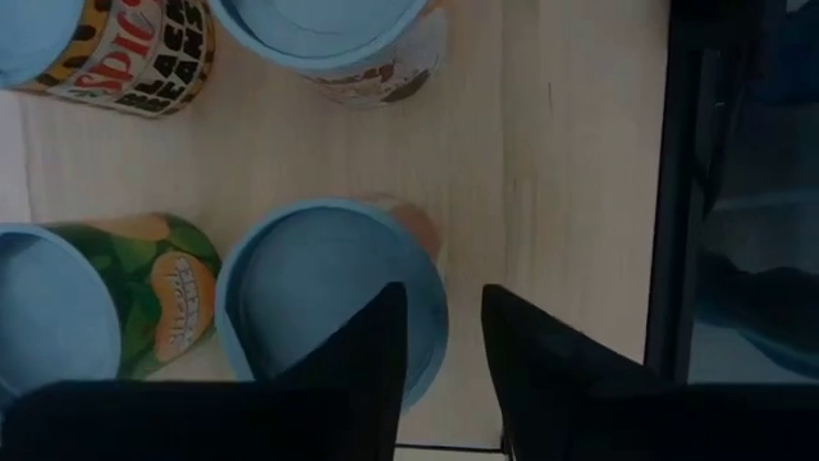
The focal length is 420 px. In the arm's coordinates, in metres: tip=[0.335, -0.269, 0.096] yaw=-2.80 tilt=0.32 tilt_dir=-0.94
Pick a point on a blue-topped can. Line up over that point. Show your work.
Blue-topped can: at (320, 287)
Where the gripper would land: (452, 279)
Error right in the picture ≈ -0.039 m
Error up in the picture ≈ 0.002 m
Picture right, in the arm's axes = (cos(yaw), sin(yaw)) = (cos(-2.80), sin(-2.80)) = (-0.942, -0.335)
Picture up, in the arm's axes = (-sin(yaw), cos(yaw)) = (0.335, -0.942)
Move = error right × picture right + error up × picture up = -0.039 × (-0.942, -0.335) + 0.002 × (0.335, -0.942) = (0.037, 0.011) m
Target = tip + move = (0.335, -0.269) + (0.037, 0.011) = (0.372, -0.258) m
Length of the move = √(0.037² + 0.011²) = 0.039 m
Lined up to begin with (within 0.02 m)? 0.039 ≥ 0.02, so no
